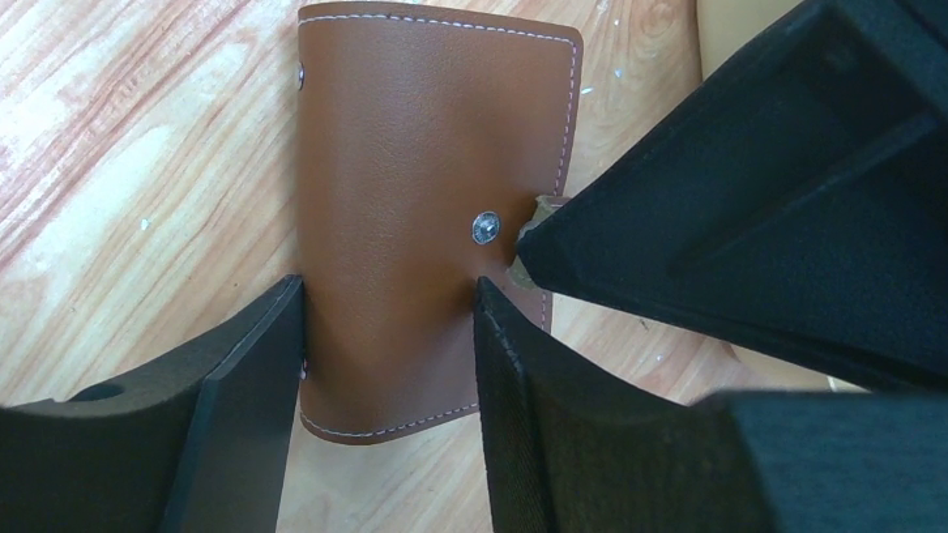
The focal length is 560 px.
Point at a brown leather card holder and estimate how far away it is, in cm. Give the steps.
Position in the image: (438, 115)
Edges: (434, 424), (441, 8)
Size in pixels = sqrt((441 - 434)**2 + (424 - 8)**2) = 416 px
Real size ~ 10.5 cm
Depth = focal length * real size / size in pixels = 560 * 10.5 / 416 = 14.1 cm
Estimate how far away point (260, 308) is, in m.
0.116
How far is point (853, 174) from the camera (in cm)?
8.6
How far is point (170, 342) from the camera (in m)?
0.143
